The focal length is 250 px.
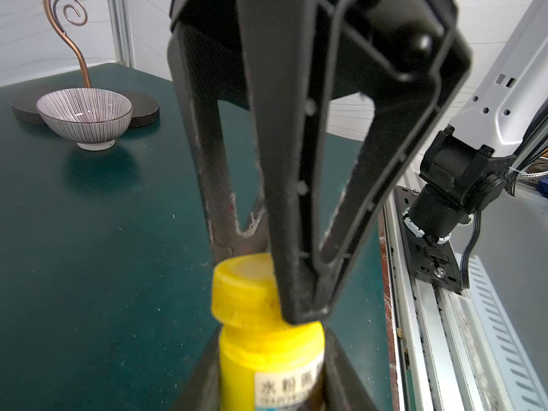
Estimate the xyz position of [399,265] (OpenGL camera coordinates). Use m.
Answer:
(0.167, -0.074, -0.334)

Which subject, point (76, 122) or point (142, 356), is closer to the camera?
point (142, 356)

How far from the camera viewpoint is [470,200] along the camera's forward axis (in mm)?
302

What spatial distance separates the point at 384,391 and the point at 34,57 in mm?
777

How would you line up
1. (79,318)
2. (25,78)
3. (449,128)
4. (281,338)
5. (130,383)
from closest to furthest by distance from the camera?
(281,338), (130,383), (79,318), (449,128), (25,78)

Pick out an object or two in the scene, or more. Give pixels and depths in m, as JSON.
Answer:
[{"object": "striped bowl", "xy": [84, 124], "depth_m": 0.321}, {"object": "yellow paint jar", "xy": [271, 355], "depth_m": 0.070}]

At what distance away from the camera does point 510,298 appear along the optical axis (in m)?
0.33

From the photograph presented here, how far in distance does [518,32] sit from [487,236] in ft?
0.98

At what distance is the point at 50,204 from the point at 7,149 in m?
0.14

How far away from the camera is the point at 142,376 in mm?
193

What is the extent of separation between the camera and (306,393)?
0.235 ft

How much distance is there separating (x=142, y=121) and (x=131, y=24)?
1.271 feet

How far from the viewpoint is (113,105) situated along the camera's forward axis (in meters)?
0.40

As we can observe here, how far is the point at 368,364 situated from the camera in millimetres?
234

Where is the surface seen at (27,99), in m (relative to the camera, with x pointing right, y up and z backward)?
(-0.398, 0.160, -0.409)

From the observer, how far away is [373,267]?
0.32 metres

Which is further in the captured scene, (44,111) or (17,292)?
(44,111)

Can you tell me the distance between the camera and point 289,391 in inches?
2.73
